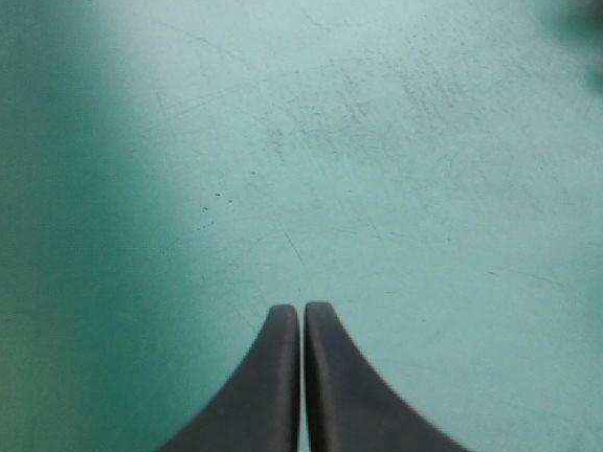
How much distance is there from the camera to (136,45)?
446 millimetres

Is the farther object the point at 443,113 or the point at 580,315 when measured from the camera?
the point at 443,113

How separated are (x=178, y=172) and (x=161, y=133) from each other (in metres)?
0.04

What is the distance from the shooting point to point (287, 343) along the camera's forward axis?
0.318 feet

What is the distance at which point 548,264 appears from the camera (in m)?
0.31

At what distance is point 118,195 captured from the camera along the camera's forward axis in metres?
0.34

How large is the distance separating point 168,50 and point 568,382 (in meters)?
0.38

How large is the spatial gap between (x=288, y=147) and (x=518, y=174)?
0.16m

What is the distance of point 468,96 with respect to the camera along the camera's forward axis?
1.311 feet

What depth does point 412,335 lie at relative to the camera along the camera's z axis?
0.928 feet

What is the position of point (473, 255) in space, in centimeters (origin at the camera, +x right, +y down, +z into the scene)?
(10.3, 1.8, 31.2)

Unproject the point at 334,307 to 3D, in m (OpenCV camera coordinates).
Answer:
(0.019, 0.046, 0.293)

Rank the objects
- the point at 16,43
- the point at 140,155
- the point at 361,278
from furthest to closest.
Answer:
the point at 16,43, the point at 140,155, the point at 361,278

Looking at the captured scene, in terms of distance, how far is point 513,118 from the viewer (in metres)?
0.38

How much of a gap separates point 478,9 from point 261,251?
0.32 metres

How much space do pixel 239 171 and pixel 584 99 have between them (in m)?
0.27

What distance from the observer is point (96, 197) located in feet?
1.13

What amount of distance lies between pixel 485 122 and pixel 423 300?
0.16m

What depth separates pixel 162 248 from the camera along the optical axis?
12.58 inches

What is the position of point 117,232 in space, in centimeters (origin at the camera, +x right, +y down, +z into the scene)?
(-11.6, 0.4, 32.7)

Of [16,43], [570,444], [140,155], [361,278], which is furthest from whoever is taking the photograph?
[16,43]

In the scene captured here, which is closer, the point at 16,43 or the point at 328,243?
the point at 328,243

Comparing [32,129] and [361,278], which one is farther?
[32,129]
